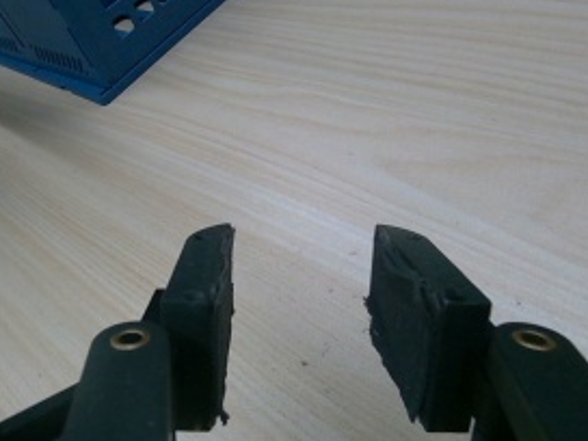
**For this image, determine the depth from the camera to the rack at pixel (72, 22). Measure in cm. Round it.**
It's about 24 cm away.

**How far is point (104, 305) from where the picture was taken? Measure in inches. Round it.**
It's roughly 7 in from the lens.

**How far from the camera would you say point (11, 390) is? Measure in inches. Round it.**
That's 7 in.

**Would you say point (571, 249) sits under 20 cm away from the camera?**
yes

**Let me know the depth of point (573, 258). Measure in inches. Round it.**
6 in.

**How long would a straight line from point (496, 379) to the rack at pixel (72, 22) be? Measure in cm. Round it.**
26 cm or so.

